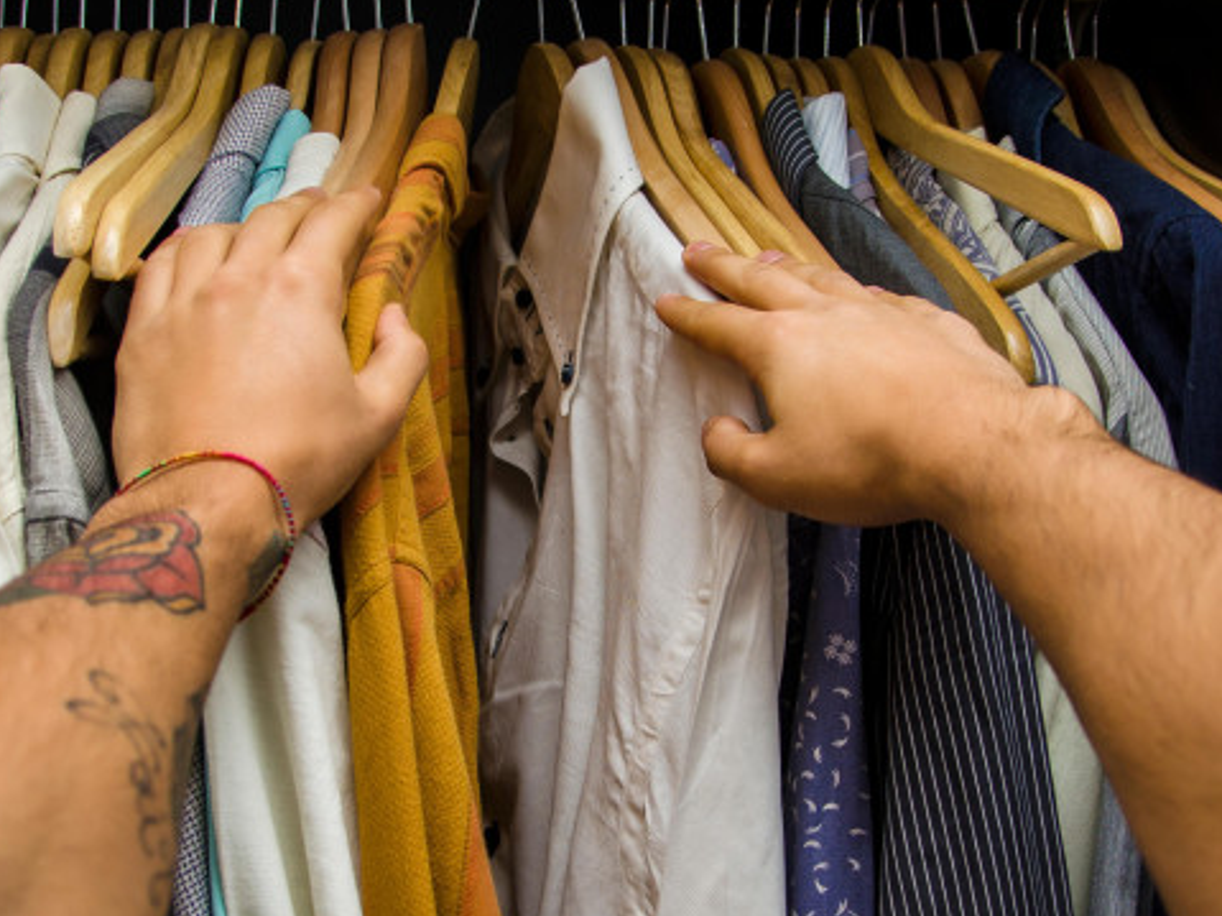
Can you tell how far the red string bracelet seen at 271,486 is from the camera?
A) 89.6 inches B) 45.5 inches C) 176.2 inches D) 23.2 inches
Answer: D
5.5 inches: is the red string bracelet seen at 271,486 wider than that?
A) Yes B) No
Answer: B
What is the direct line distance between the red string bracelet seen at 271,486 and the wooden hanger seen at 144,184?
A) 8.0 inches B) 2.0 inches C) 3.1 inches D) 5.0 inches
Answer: A
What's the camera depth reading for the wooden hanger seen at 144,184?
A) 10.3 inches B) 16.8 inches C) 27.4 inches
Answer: C
